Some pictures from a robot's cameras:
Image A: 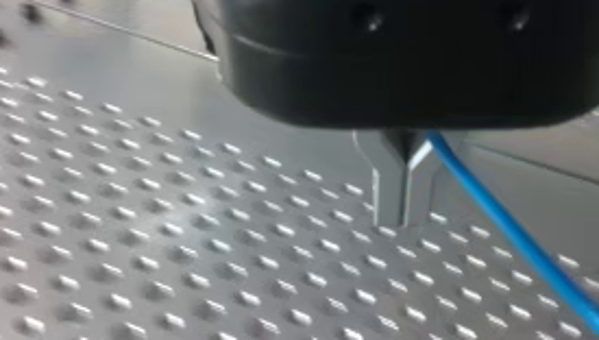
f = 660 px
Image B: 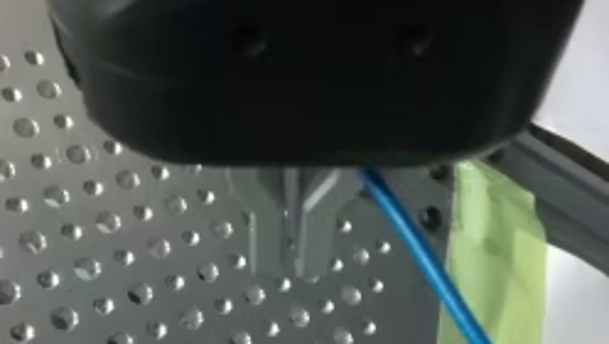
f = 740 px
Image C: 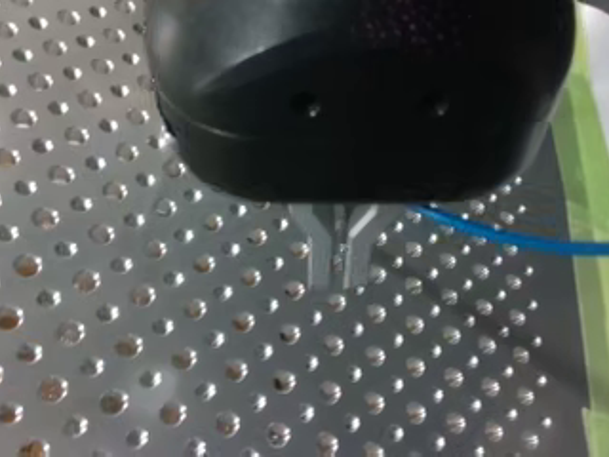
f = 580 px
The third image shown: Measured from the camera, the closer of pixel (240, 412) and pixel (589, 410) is pixel (240, 412).
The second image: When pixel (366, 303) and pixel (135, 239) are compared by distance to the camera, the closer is pixel (135, 239).
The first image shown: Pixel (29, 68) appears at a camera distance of 34 cm.
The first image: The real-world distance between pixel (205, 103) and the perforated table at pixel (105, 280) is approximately 12 cm.
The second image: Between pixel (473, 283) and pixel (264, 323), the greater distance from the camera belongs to pixel (473, 283).
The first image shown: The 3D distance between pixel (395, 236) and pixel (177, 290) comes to 9 cm.
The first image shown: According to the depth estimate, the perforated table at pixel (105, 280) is 25 cm from the camera.
